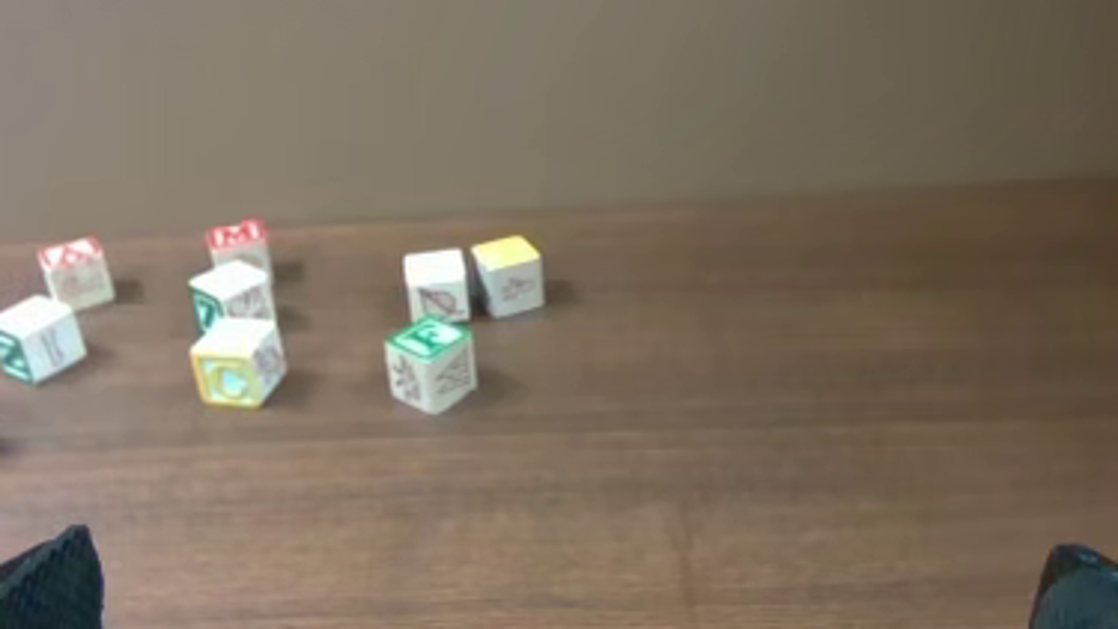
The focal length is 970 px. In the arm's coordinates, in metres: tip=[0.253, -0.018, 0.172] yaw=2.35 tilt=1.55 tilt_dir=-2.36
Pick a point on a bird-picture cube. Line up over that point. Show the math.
Bird-picture cube: pixel (433, 347)
Where the gripper would land: below the image
Error right in the image ≈ -0.067 m
Error up in the image ≈ 0.301 m
Image right, in the arm's axes = (cos(yaw), sin(yaw)) = (cos(2.35), sin(2.35)) = (-0.703, 0.711)
Image up, in the arm's axes = (-sin(yaw), cos(yaw)) = (-0.711, -0.703)
Move = error right * image right + error up * image up = -0.067 * (-0.703, 0.711) + 0.301 * (-0.711, -0.703) = (-0.167, -0.259) m
Goal = tip + move = (0.253, -0.018) + (-0.167, -0.259) = (0.086, -0.277) m
Length of the move = sqrt((-0.167)^2 + (-0.259)^2) = 0.308 m
Lined up before the move (within 0.02 m)? 0.308 >= 0.02, so no
